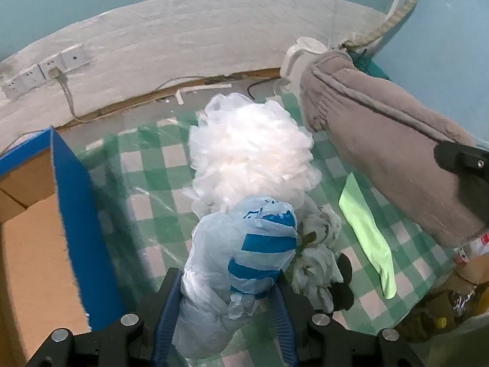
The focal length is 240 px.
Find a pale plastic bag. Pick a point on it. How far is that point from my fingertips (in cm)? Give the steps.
Where the fingertips would meet: at (222, 274), depth ≈ 13.1 cm
Pale plastic bag: at (241, 250), depth ≈ 10.0 cm
Ahead = object depth − fingertip depth = 10.0 − 13.1 = -3.1 cm
Right of the fingertips ≈ 0.8 cm
Down from the fingertips ≈ -1.8 cm
Straight-line distance = √(ahead² + right² + down²) = √((-3.1)² + 0.8² + (-1.8)²) = 3.7 cm
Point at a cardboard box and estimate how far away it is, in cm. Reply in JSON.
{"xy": [30, 268], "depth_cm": 25.7}
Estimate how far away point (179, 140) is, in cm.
33.4
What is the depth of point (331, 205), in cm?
32.8
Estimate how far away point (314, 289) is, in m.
0.209
